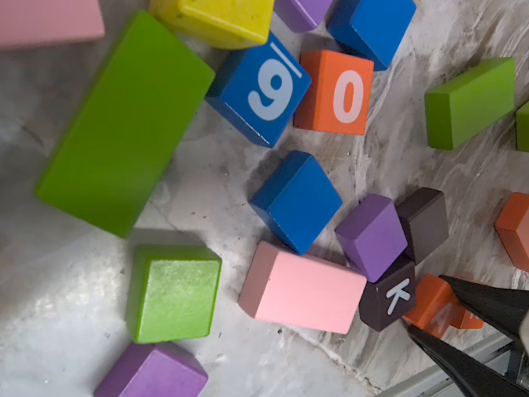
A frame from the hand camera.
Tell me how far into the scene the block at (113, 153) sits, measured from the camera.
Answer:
11.9 centimetres.
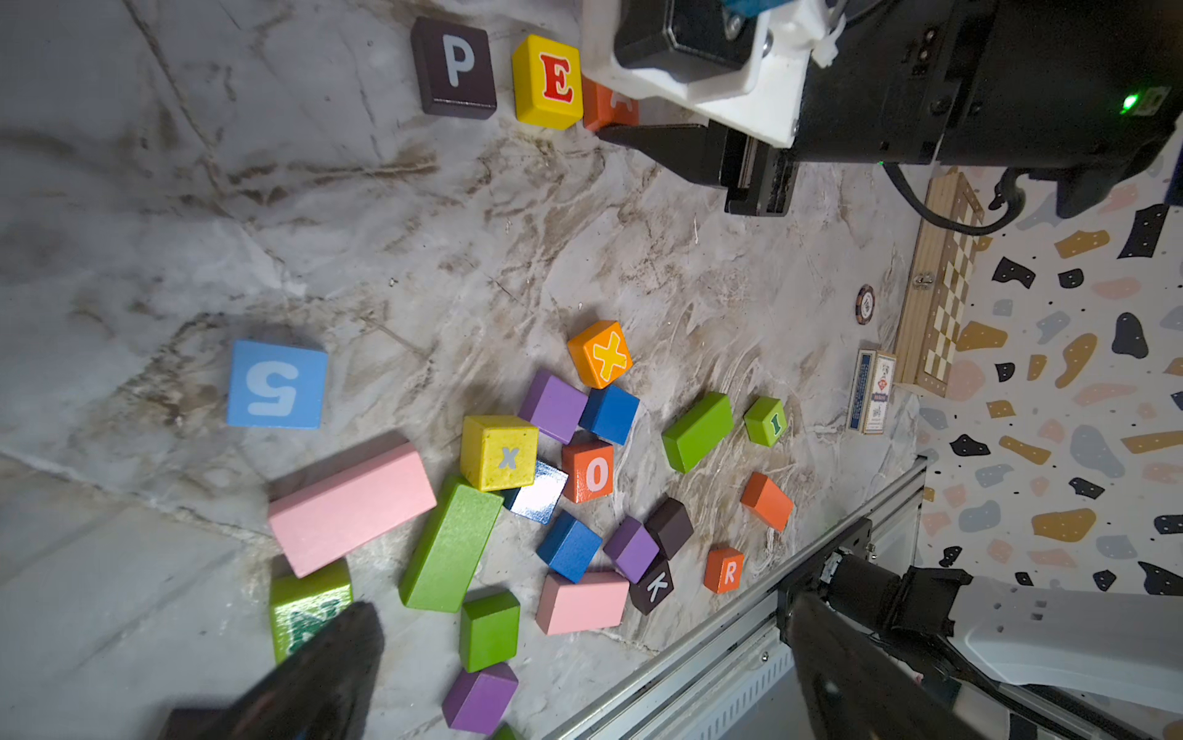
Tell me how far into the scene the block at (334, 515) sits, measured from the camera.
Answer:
17.7 centimetres.
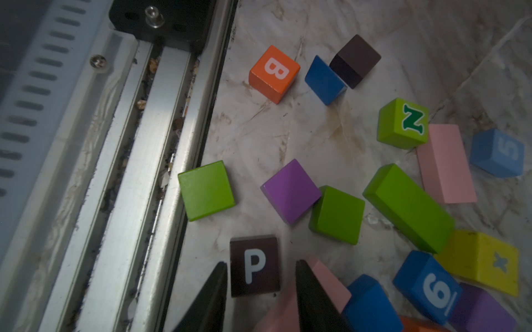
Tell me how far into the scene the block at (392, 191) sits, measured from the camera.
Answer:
13.4 centimetres.
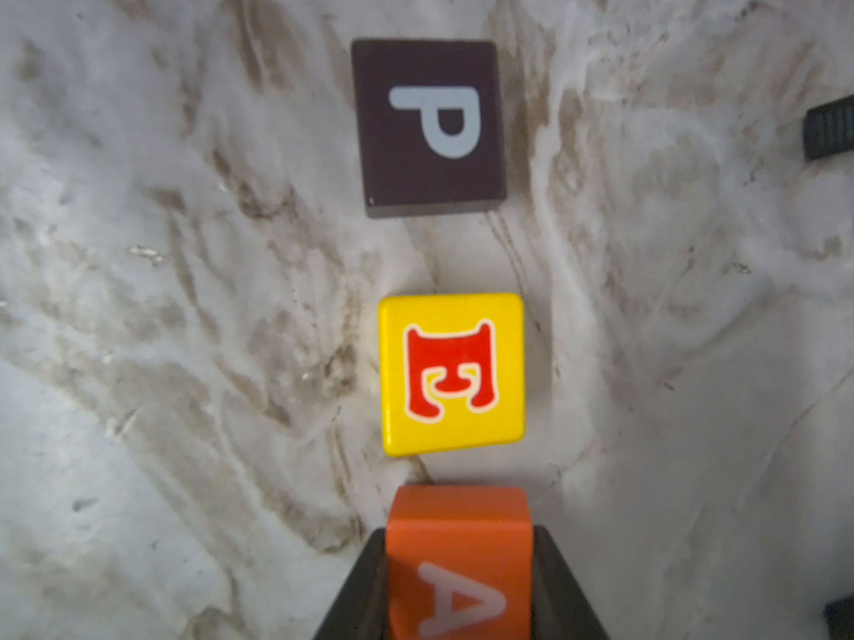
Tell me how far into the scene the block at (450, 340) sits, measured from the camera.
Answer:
8.0 centimetres.
